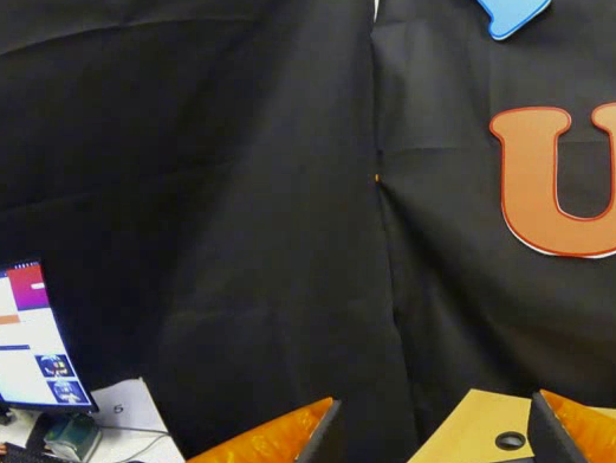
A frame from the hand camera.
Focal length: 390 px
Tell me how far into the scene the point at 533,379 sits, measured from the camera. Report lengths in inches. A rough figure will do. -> 24 inches
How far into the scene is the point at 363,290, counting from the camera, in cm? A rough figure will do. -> 85 centimetres
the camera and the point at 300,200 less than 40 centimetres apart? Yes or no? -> no
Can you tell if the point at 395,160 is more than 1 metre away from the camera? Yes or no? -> no
